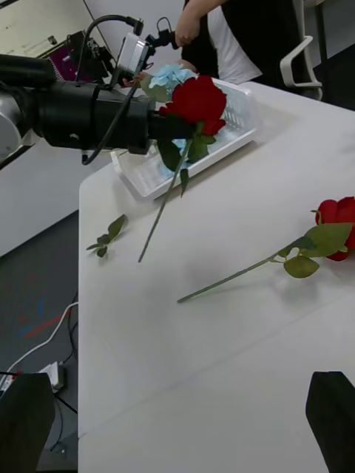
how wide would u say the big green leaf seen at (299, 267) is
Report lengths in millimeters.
36

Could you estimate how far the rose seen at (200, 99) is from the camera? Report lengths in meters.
0.369

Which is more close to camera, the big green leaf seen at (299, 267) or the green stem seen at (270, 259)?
big green leaf

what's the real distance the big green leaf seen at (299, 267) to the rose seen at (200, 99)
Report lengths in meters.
0.255

